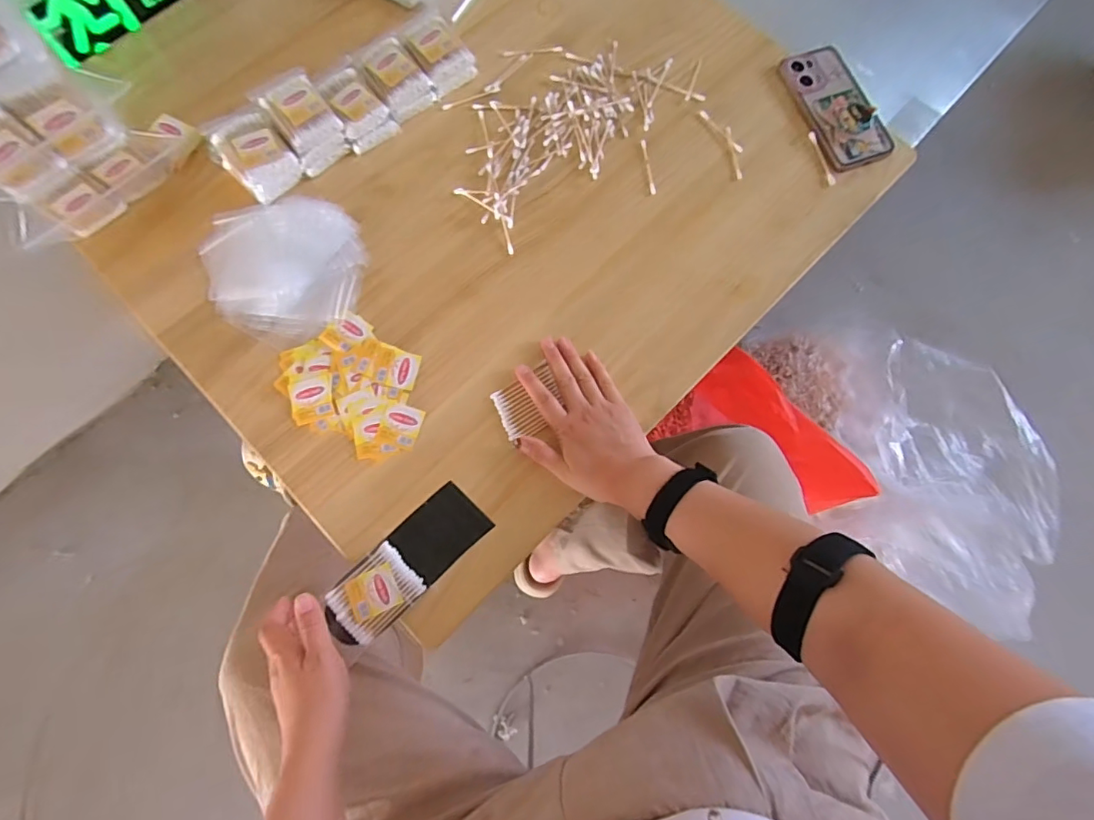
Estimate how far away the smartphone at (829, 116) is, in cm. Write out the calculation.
Edge pixels: (806, 51), (866, 164)
Physical span parallel to the image plane: about 15.4 cm
Apparent span = sqrt((866 - 806)^2 + (164 - 51)^2) = 128 px
Focal length: about 530 px
Depth = focal length * physical span / apparent span = 530 * 15.4 / 128 = 63.8 cm
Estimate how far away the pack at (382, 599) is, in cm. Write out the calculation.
Edge pixels: (332, 633), (407, 564)
Physical span parallel to the image plane: about 9.4 cm
Apparent span = sqrt((407 - 332)^2 + (633 - 564)^2) = 102 px
Depth = focal length * physical span / apparent span = 530 * 9.4 / 102 = 48.8 cm
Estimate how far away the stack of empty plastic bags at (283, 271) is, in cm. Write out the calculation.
Edge pixels: (199, 254), (367, 254)
Physical span parallel to the image plane: about 17.8 cm
Apparent span = 367 - 199 = 168 px
Depth = focal length * physical span / apparent span = 530 * 17.8 / 168 = 56.2 cm
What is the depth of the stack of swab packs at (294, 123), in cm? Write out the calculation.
Edge pixels: (274, 79), (335, 163)
Physical span parallel to the image plane: about 11.3 cm
Apparent span = sqrt((335 - 274)^2 + (163 - 79)^2) = 104 px
Depth = focal length * physical span / apparent span = 530 * 11.3 / 104 = 57.6 cm
